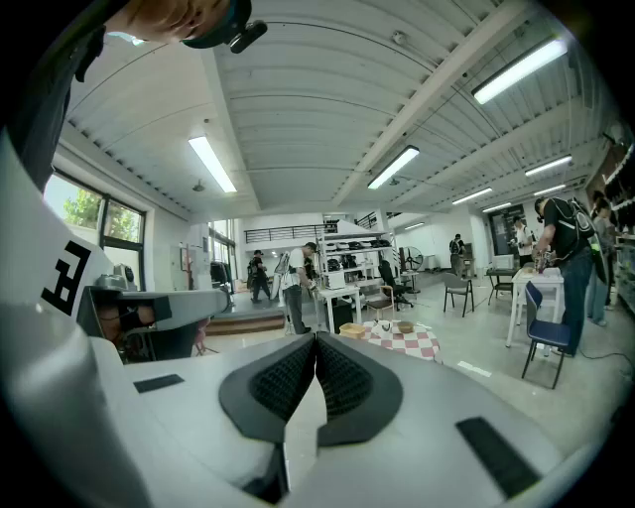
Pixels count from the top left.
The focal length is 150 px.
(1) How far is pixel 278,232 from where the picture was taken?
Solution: 5483 millimeters
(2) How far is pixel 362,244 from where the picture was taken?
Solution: 3485 millimeters
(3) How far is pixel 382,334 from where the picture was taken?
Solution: 813 millimeters
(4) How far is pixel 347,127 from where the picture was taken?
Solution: 1544 millimeters
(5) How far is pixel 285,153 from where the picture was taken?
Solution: 1912 millimeters
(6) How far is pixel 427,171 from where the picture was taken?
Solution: 2551 millimeters
